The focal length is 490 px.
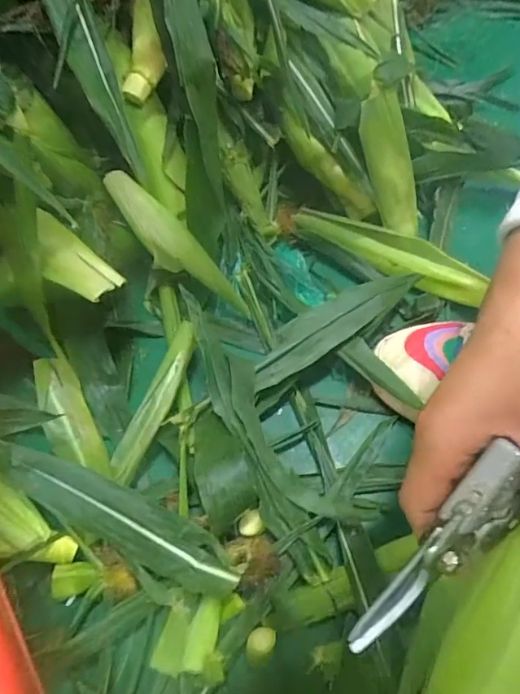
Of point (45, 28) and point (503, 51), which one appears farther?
point (503, 51)

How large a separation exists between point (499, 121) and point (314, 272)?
33.6 centimetres

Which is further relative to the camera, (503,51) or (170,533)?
(503,51)

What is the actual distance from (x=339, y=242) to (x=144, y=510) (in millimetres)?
323

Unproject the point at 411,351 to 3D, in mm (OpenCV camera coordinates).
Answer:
(133, 3, 429)

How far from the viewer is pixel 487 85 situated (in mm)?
655

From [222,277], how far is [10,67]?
261 mm

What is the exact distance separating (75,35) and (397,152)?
11.90 inches

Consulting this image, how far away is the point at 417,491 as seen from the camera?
229 mm

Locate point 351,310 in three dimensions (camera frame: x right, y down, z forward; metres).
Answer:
(0.082, -0.033, 0.440)

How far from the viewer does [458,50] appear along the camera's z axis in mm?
713

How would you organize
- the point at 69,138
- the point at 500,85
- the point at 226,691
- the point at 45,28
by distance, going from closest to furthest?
the point at 226,691 < the point at 45,28 < the point at 69,138 < the point at 500,85

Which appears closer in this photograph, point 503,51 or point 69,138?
point 69,138

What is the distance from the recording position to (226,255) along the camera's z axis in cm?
52.3

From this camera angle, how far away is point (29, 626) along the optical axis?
392 mm

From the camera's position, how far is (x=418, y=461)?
0.737 ft

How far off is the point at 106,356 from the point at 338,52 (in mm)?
382

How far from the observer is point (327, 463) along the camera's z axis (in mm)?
426

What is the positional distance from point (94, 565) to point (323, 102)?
47.9 centimetres

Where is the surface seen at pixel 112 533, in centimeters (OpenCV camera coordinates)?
(-11.3, 14.3, 37.7)

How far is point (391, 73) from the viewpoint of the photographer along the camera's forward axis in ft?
1.521

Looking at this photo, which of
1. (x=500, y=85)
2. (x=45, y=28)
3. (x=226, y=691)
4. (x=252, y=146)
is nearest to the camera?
(x=226, y=691)

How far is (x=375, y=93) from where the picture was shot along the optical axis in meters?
0.464
